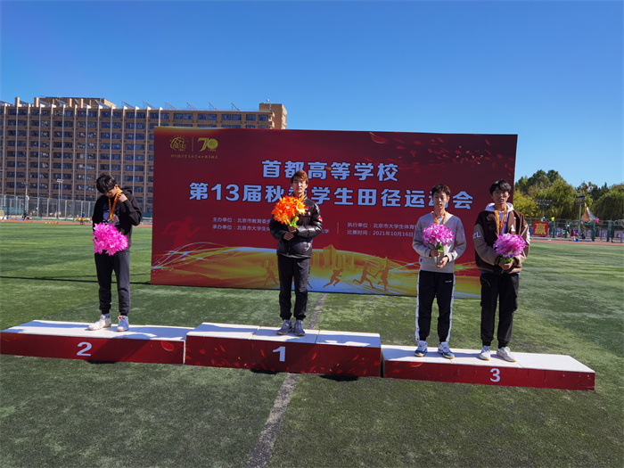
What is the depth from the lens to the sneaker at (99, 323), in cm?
546.3
